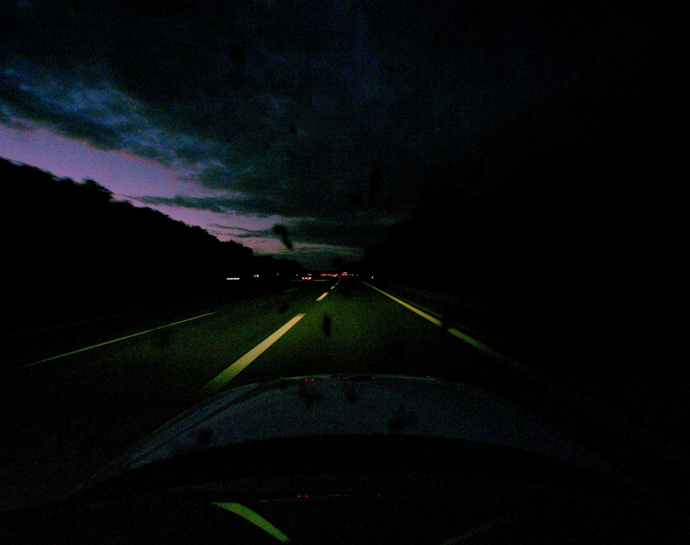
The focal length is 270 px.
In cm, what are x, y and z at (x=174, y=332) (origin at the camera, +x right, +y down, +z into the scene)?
(-470, 165, 744)

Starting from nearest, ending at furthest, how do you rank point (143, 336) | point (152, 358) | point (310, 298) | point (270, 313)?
point (152, 358)
point (143, 336)
point (270, 313)
point (310, 298)

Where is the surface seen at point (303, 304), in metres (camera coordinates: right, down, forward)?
(-2.12, 1.63, 13.80)

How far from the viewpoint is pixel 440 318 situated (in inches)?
346

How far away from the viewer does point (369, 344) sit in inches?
227

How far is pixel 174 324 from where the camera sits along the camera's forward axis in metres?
8.73

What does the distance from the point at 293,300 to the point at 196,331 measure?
836 cm

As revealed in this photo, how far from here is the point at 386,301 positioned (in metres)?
14.3

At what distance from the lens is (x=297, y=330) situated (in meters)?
7.39

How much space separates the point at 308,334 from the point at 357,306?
5.72 meters

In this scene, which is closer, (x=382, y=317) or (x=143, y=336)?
(x=143, y=336)

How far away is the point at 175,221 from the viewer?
64700mm

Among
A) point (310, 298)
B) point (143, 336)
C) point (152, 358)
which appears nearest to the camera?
point (152, 358)

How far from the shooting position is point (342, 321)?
8.72 m

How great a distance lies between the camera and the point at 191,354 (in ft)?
17.3

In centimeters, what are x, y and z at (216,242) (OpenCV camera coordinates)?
(-3834, -871, 8038)

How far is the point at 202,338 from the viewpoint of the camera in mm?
6676

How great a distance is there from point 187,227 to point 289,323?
70.0m

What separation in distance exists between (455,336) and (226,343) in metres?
5.32

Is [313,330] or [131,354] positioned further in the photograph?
[313,330]

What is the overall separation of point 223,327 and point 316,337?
127 inches

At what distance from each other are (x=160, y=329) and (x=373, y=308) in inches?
304

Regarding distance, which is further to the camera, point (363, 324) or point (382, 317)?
point (382, 317)
